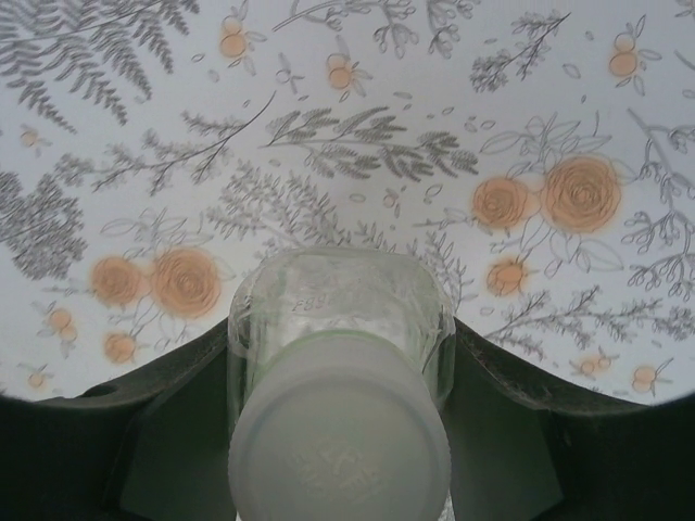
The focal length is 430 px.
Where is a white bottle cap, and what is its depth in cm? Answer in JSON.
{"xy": [339, 440], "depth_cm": 8.2}
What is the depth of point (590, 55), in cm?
20.8
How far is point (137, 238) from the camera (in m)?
0.236
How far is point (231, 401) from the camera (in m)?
0.108
